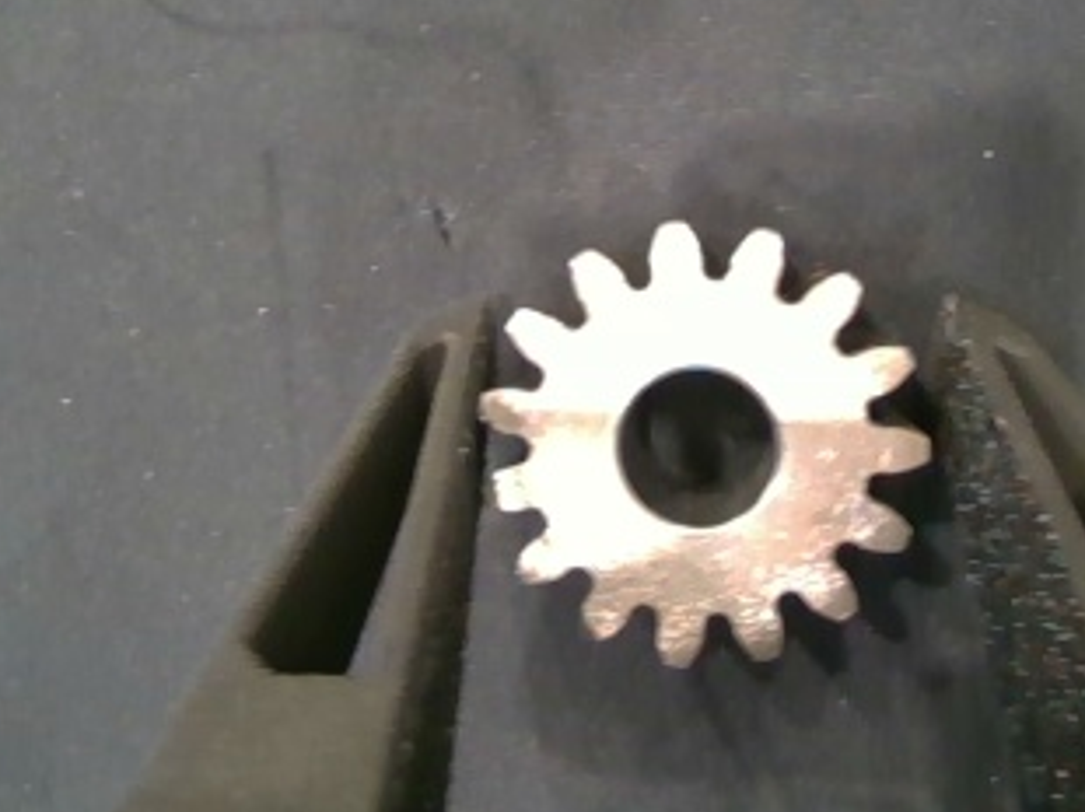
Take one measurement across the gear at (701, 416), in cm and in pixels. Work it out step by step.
Actual size: about 4.4 cm
Endpoints: (662, 228), (751, 656)
Apparent size = sqrt((751 - 662)^2 + (656 - 228)^2) = 437 px
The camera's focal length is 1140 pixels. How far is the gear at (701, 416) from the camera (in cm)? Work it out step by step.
Depth = focal length * actual size / apparent size = 1140 * 4.4 / 437 = 11.5 cm
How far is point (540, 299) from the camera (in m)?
0.130
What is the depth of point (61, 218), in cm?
13.5
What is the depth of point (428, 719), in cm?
7.8
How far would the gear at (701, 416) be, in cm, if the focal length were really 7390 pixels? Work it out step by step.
Depth = focal length * actual size / apparent size = 7390 * 4.4 / 437 = 74.4 cm
